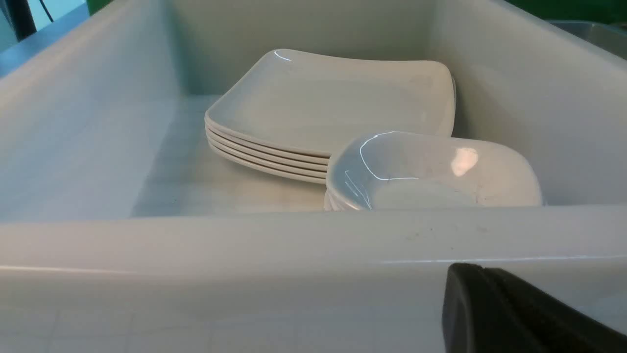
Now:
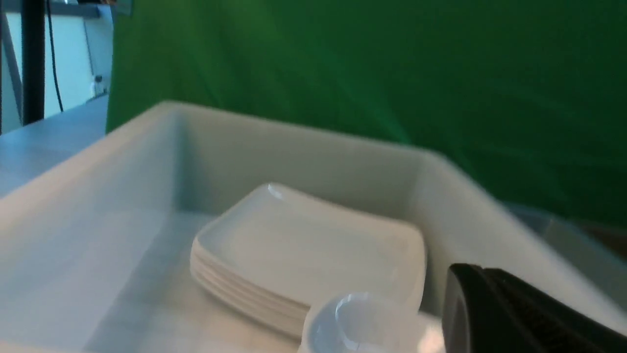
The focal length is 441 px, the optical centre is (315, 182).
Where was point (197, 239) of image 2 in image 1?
[207, 116]
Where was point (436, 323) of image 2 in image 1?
[469, 144]
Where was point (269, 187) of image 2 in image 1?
[276, 54]
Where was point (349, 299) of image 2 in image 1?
[372, 136]
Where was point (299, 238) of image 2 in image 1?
[315, 97]
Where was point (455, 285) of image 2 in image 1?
on the gripper
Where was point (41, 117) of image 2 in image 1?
[34, 31]
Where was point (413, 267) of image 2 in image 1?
[441, 104]
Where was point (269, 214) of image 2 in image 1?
[281, 79]
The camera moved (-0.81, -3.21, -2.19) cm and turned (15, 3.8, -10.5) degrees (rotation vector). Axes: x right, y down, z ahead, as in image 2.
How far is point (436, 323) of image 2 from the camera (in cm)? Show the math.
Match in image 1: (469, 144)
Lens distortion: small
Corrected for the turn = (469, 144) rotated by (-15, -3.8, 10.5) degrees = (433, 286)
Shift in y = 286 - 323 = -37 px
Pixels from centre = 286 - 182 = 104 px
Depth = (focal length * move down - pixels from centre * move ahead) / shift = (441 * (-3.21) - 104 * (-2.19)) / (-37) = (-1415.61 - (-227.76)) / (-37) = -1187.85 / (-37) = 32.1 cm
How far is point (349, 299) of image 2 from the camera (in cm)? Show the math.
Match in image 1: (372, 136)
Lens distortion: small
Corrected for the turn = (372, 136) rotated by (-15, -3.8, 10.5) degrees = (340, 260)
Shift in y = 260 - 299 = -39 px
Pixels from centre = 260 - 182 = 78 px
Depth = (focal length * move down - pixels from centre * move ahead) / shift = (441 * (-3.21) - 78 * (-2.19)) / (-39) = (-1415.61 - (-170.82)) / (-39) = -1244.79 / (-39) = 31.9 cm
